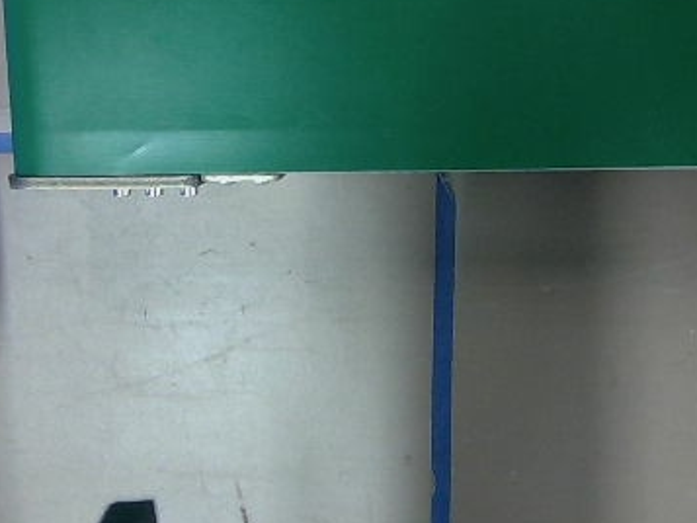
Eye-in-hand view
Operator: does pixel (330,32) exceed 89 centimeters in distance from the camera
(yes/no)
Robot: no
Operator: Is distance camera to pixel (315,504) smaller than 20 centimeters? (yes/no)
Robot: no
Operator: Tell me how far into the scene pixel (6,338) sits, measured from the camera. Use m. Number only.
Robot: 0.468
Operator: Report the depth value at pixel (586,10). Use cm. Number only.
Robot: 36.1
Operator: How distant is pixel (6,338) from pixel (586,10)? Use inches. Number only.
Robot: 12.7
